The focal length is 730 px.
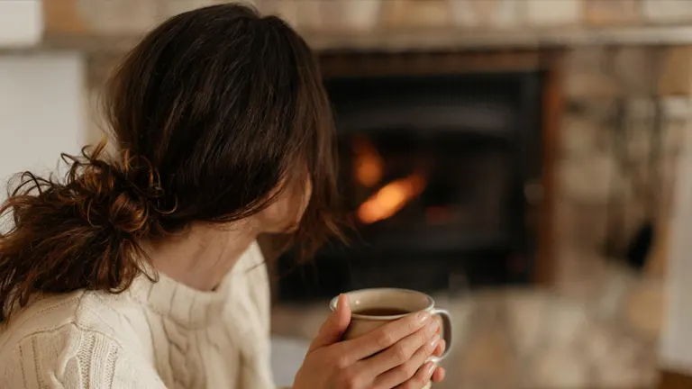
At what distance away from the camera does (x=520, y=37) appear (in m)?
1.69

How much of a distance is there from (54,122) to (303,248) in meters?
0.78

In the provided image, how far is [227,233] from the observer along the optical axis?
0.85 meters

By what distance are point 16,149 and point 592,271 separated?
1.49m

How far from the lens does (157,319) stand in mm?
839

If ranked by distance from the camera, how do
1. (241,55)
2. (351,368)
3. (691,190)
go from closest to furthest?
(351,368) < (241,55) < (691,190)

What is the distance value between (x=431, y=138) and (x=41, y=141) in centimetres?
95

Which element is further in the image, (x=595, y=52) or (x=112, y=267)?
(x=595, y=52)

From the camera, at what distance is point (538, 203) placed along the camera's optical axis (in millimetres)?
1942

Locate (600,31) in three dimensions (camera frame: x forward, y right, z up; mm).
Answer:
(1691, 588, 378)

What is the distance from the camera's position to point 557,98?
1.88 metres

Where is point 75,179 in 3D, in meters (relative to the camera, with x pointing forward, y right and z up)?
(0.77, -0.29, 0.02)

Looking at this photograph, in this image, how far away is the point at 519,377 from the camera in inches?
81.6

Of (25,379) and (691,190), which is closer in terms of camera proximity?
(25,379)

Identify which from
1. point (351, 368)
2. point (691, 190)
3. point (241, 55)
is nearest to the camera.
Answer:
point (351, 368)

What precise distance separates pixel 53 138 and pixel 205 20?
0.86m

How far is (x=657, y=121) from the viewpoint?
1.94 m

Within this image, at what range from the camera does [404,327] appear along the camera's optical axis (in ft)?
2.18

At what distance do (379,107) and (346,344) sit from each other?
4.16ft

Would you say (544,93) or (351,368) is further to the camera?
(544,93)

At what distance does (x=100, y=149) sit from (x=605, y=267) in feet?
5.33

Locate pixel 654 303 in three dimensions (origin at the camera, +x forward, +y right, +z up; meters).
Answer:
(2.04, 0.86, -0.31)

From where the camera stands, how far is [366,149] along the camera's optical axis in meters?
1.92
